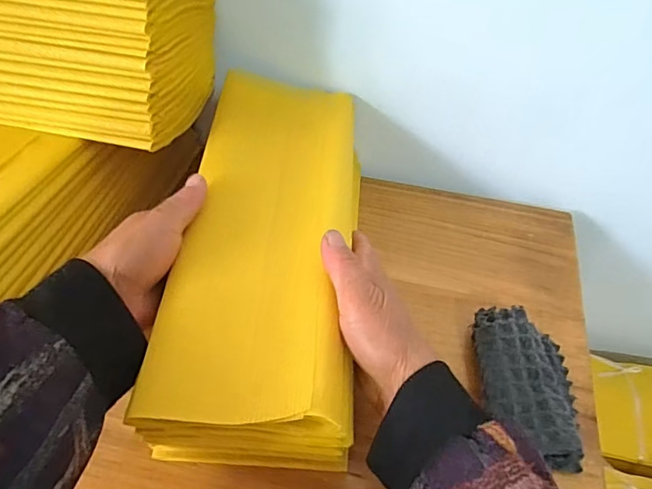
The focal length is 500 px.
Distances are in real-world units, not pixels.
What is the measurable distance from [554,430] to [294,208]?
0.24 meters

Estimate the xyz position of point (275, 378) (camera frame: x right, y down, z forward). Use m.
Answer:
(-0.029, 0.076, 0.280)

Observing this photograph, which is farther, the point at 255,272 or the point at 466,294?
the point at 466,294

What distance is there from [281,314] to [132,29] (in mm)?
216

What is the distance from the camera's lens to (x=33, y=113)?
0.38 metres

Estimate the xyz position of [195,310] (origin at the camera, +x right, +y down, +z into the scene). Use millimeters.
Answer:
(-81, 41, 308)

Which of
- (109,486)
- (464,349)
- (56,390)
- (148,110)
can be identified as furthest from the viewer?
(464,349)

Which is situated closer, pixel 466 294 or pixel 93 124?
pixel 93 124

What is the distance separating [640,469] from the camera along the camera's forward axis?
0.56m

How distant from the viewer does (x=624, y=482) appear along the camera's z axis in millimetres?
513

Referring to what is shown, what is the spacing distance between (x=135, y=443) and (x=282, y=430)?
5.24 inches

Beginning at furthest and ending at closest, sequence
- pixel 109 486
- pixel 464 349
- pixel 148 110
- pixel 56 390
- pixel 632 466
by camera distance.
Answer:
pixel 632 466, pixel 464 349, pixel 148 110, pixel 109 486, pixel 56 390

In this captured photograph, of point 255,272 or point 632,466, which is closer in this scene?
point 255,272

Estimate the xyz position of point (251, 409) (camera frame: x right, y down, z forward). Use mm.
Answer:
(-40, 89, 268)

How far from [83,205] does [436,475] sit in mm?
313

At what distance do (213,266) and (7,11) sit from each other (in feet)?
0.76

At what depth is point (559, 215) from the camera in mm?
500

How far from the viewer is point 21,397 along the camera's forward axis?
22.4cm

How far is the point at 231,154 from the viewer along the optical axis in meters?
0.40

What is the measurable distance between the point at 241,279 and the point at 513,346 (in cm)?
20.5

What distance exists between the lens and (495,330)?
0.37 meters

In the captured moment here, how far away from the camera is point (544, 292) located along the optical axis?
437 millimetres

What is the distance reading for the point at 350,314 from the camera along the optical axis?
299mm
